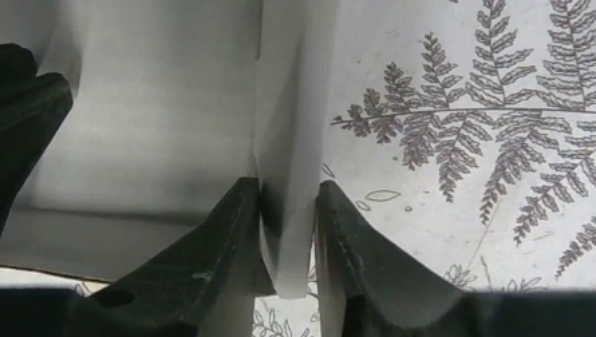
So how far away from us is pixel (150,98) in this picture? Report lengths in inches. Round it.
6 in
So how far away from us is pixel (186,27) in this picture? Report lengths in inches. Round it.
6 in
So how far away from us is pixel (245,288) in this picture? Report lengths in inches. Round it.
5 in
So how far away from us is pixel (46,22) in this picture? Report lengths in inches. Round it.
5 in
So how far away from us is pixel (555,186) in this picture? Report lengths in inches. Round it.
6 in
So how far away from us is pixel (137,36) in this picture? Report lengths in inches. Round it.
6 in
